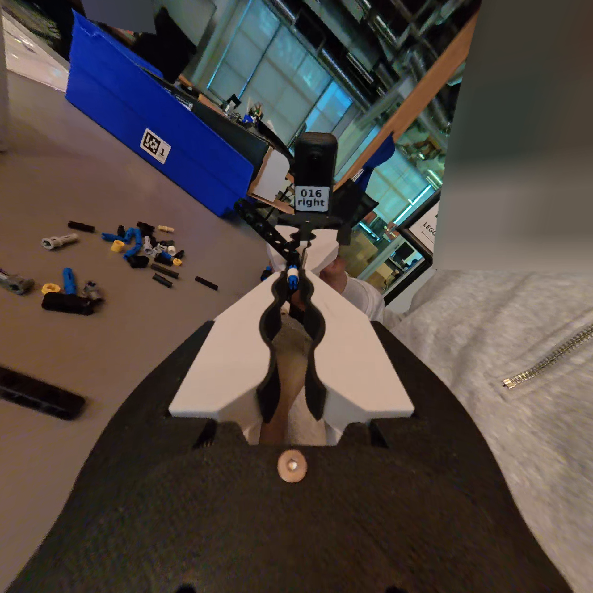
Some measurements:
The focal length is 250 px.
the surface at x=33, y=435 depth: 10 cm
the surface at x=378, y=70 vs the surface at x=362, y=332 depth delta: 391 cm
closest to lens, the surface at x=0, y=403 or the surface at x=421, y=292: the surface at x=0, y=403
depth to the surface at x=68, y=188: 23 cm
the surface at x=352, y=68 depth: 449 cm
